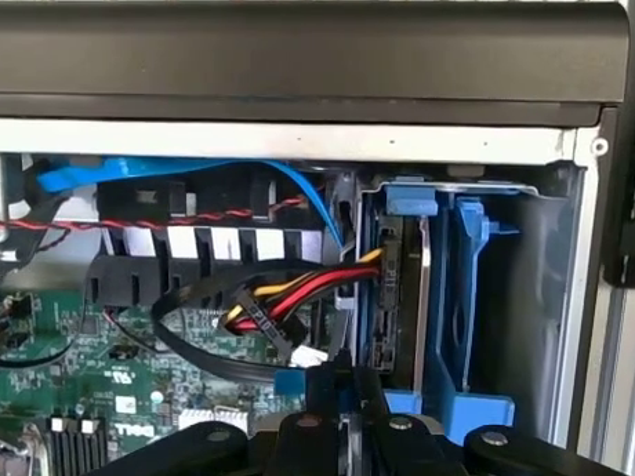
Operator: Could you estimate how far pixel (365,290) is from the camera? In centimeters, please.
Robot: around 19.9 centimeters
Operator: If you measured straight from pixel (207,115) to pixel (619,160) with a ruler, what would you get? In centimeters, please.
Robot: around 26.4 centimeters
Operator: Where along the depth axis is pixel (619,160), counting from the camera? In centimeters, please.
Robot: around 32.4 centimeters
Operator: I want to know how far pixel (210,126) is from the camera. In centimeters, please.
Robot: around 16.9 centimeters
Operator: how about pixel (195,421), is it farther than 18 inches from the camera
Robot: no
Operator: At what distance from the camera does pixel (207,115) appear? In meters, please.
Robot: around 0.168 meters
